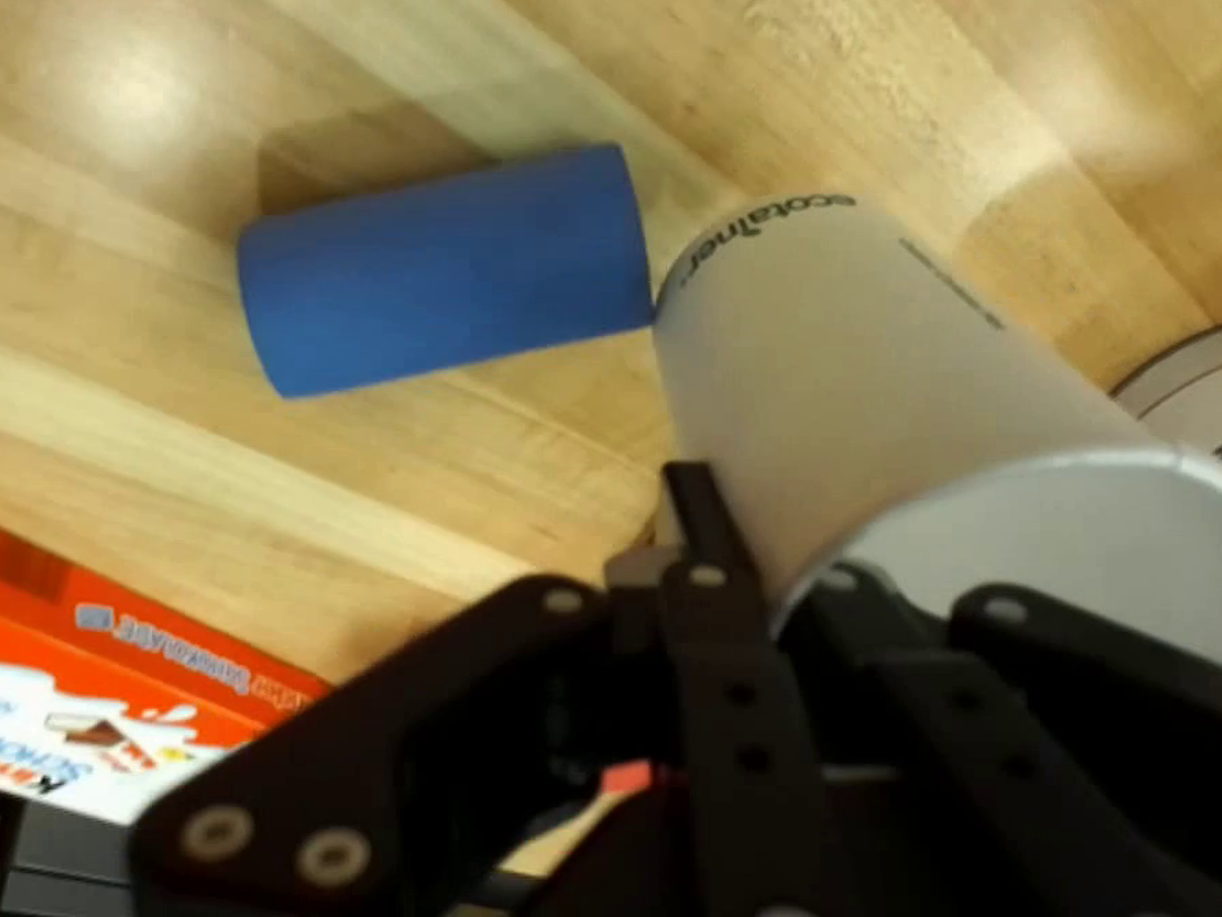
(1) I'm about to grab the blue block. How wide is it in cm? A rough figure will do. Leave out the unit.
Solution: 3
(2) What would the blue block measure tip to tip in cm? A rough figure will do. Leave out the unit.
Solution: 7
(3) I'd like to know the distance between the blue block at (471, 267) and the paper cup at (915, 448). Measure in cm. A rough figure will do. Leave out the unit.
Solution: 9
